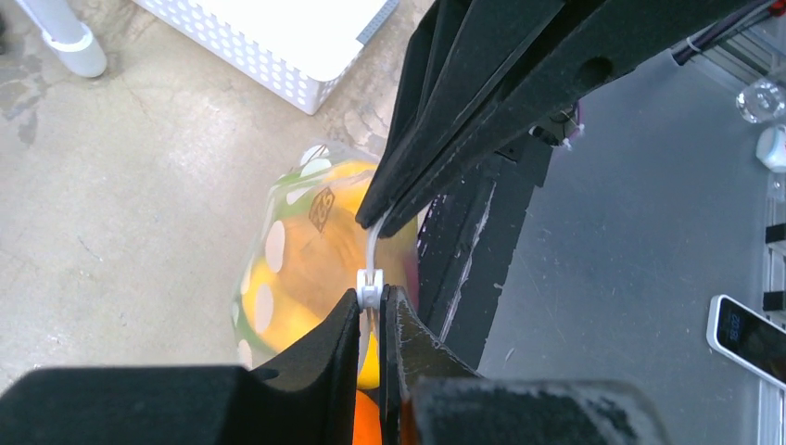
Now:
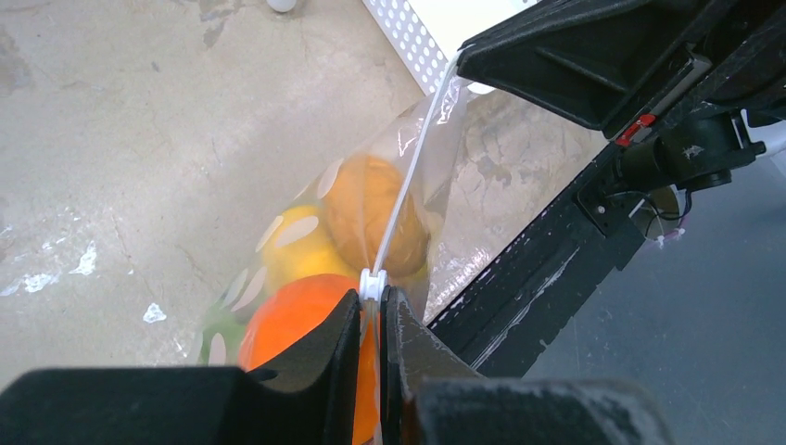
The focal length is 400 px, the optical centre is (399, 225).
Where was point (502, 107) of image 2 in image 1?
[369, 80]
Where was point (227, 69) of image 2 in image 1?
[62, 159]
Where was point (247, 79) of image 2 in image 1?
[89, 161]
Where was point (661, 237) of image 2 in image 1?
[566, 140]
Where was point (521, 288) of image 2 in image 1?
[457, 245]
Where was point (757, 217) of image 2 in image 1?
[642, 85]
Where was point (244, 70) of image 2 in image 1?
[82, 153]
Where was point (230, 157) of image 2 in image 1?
[107, 248]
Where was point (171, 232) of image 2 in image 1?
[75, 352]
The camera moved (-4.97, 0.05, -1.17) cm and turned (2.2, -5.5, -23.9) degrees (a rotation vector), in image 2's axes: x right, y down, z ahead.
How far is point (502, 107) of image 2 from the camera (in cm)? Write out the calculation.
Match in image 1: (369, 80)
Lens distortion: small
With the camera's turn undone = (369, 80) rotated by (-2.2, 5.5, 23.9) degrees = (464, 104)
Parallax in x = 464 - 502 = -38 px
Pixels from centre = 464 - 399 = 65 px
Depth = (focal length · move right - pixels from centre · move ahead) / parallax = (400 · (-4.97) - 65 · (-1.17)) / (-38) = (-1988 - (-76.05)) / (-38) = -1911.95 / (-38) = 50.3 cm
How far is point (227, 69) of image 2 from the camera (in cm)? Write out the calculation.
Match in image 1: (62, 159)
Lens distortion: small
With the camera's turn undone = (62, 159) rotated by (-2.2, 5.5, 23.9) degrees = (172, 65)
Parallax in x = 172 - 227 = -55 px
Pixels from centre = 172 - 399 = -227 px
Depth = (focal length · move right - pixels from centre · move ahead) / parallax = (400 · (-4.97) - (-227) · (-1.17)) / (-55) = (-1988 - 265.59) / (-55) = -2253.59 / (-55) = 41.0 cm
